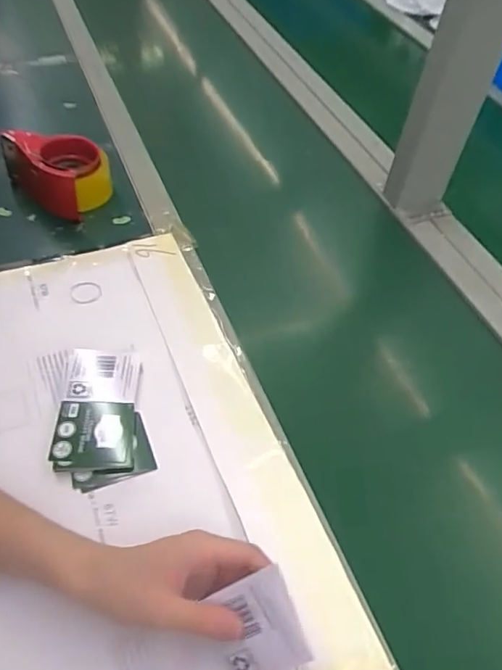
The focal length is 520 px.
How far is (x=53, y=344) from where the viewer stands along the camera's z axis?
55.9 centimetres

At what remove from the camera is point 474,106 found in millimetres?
674

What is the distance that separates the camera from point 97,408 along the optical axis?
0.501 m

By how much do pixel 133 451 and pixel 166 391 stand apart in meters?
0.073

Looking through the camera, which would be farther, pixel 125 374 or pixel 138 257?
pixel 138 257

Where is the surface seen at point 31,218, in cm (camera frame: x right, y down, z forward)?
(-28.9, -15.2, 69.3)

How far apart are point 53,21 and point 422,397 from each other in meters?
1.188

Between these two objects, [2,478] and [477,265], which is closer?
[2,478]

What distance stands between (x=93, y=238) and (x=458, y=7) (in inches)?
19.89

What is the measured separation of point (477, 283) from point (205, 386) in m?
0.398

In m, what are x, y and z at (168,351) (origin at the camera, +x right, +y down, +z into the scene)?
(-0.089, 0.018, 0.561)

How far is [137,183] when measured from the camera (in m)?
0.800

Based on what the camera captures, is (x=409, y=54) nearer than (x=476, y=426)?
No

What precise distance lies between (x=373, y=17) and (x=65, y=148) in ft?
3.179

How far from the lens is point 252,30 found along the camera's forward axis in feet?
3.913

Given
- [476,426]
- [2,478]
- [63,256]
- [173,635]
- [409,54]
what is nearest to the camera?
[173,635]

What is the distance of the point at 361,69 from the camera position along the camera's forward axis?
1.378 m

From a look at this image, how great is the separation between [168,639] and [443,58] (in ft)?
2.246

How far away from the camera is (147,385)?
1.777 ft

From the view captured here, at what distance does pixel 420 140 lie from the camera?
0.726 m

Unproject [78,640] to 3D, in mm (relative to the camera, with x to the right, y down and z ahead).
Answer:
(-130, 230, 381)

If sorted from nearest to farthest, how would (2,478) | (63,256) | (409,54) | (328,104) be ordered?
(2,478) → (63,256) → (328,104) → (409,54)

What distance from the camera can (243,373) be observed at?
0.546 m
